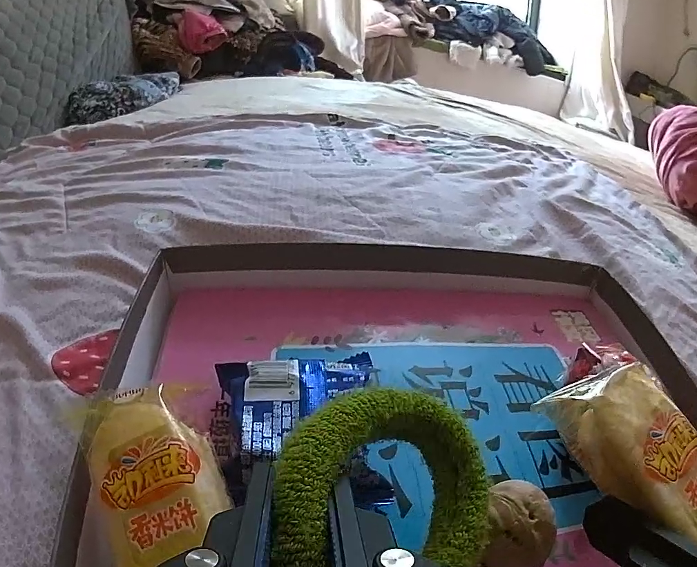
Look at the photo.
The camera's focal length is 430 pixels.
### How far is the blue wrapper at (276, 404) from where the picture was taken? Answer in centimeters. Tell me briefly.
Roughly 15.5 cm.

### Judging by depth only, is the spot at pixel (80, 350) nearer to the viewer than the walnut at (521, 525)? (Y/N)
N

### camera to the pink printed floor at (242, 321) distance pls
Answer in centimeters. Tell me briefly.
22.8 cm, roughly.

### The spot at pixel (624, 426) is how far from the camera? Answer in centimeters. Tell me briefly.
Its depth is about 10.4 cm.

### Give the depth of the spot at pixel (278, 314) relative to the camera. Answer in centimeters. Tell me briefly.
Around 23.6 cm.

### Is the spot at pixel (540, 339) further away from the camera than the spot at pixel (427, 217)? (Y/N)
N

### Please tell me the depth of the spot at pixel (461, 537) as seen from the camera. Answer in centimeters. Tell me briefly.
10.6 cm or so.

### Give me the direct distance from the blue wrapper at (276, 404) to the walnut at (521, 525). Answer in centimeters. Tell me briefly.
10.1 cm or so.

